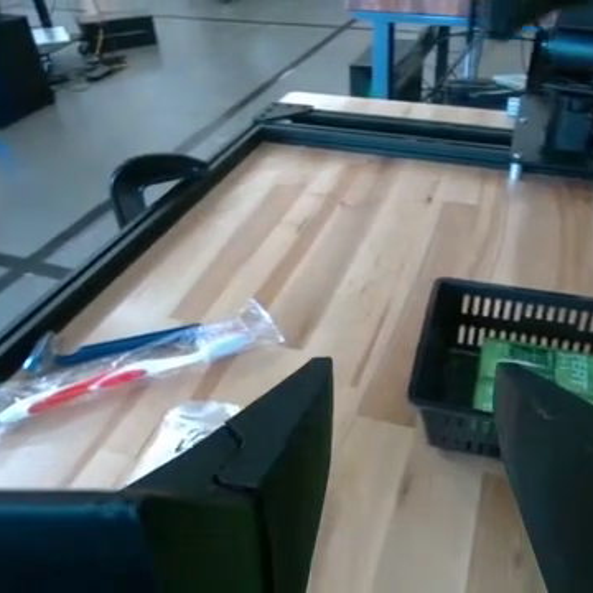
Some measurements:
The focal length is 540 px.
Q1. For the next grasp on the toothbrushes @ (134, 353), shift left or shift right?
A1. left

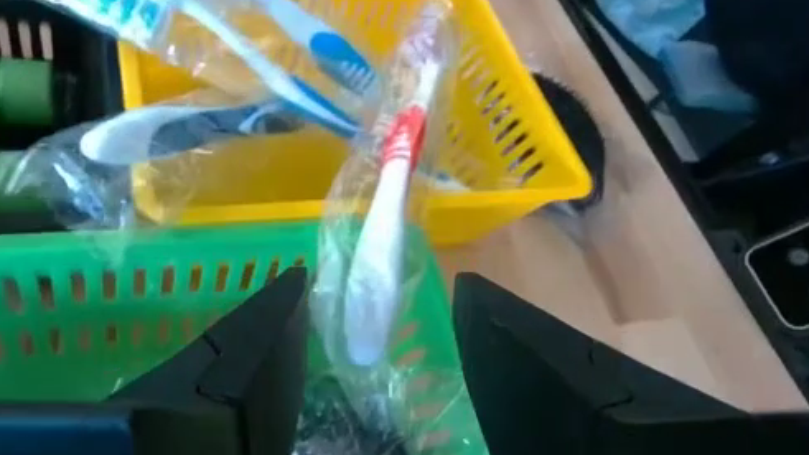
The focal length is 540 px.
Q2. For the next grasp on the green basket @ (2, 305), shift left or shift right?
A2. left

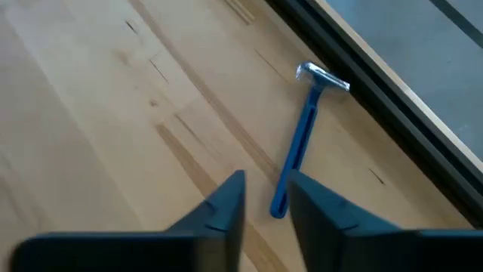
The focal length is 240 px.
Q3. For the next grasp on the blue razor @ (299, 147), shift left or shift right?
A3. right

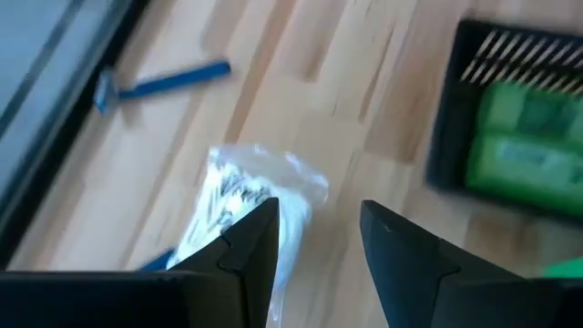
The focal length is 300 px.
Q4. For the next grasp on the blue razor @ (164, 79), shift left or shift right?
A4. left

